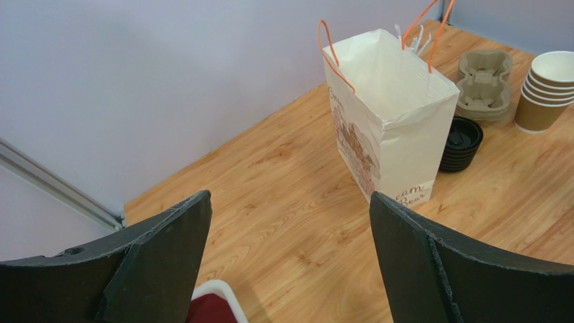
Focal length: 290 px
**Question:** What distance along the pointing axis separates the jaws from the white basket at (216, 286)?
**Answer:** 2.6 inches

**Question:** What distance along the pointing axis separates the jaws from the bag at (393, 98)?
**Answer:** 13.6 inches

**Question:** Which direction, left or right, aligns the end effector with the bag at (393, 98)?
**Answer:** right

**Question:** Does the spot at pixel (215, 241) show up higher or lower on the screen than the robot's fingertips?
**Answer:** lower

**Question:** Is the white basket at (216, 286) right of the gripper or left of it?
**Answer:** left

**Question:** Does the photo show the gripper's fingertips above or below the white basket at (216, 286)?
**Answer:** above

